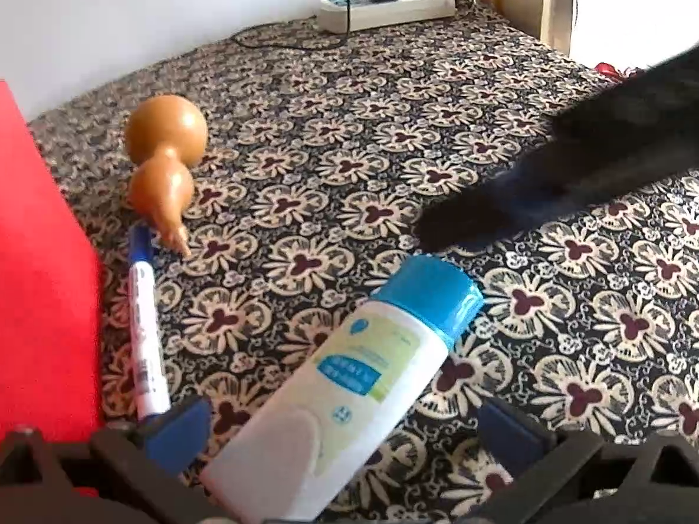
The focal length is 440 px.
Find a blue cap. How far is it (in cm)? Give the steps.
Pixel: (430, 298)
Edges: (396, 271), (472, 320)
Apparent span = √((472 - 396)² + (320 - 271)²) = 90 px
Physical span ≈ 3.2 cm
Distance = focal length × physical span / apparent span = 440 × 3.2 / 90 = 15.6 cm
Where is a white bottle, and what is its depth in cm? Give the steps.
Pixel: (335, 404)
Edges: (309, 357), (391, 432)
Apparent span = √((391 - 309)² + (432 - 357)²) = 111 px
Physical span ≈ 3.4 cm
Distance = focal length × physical span / apparent span = 440 × 3.4 / 111 = 13.5 cm
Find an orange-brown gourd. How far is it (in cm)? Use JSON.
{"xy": [164, 162], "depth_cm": 23.1}
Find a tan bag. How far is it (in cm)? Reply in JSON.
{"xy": [530, 3], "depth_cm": 41.4}
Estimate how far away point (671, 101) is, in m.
0.07
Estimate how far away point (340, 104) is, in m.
0.32
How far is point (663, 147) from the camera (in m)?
0.07
